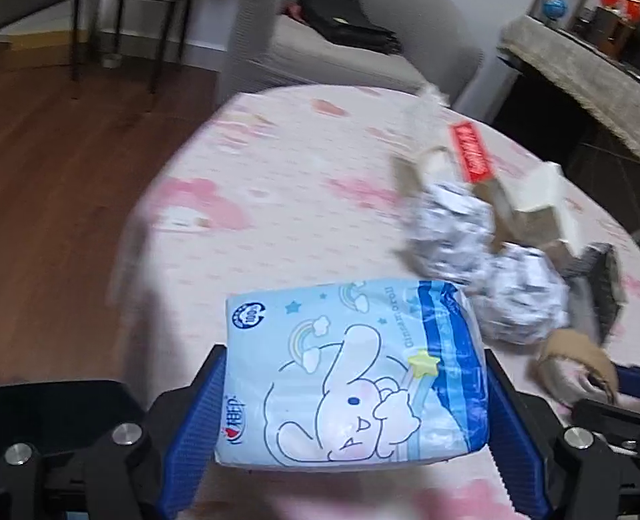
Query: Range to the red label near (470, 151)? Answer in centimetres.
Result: Roughly 26.1 cm.
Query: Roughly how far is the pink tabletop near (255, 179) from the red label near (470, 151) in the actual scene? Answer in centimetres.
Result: Roughly 14.5 cm.
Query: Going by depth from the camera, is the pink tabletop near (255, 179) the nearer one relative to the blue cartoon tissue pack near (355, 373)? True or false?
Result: False.
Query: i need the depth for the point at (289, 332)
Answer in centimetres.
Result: Roughly 11.3 cm.
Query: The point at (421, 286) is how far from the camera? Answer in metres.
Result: Roughly 0.117 m.
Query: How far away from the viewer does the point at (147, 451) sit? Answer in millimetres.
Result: Roughly 72 mm.
